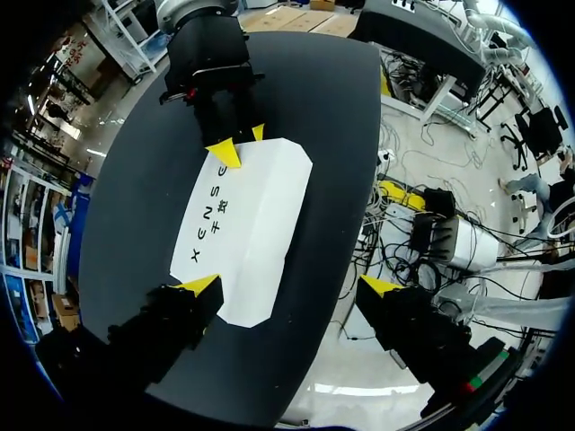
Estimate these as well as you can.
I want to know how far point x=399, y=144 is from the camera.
Estimated at 42.7 in.
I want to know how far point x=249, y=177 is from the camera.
Estimated at 7.3 in.
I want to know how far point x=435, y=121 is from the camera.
Estimated at 43.2 in.
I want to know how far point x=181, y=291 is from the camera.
Estimated at 3.0 in.
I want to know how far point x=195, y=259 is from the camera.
Estimated at 7.6 in.
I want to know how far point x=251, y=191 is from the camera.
Estimated at 7.0 in.
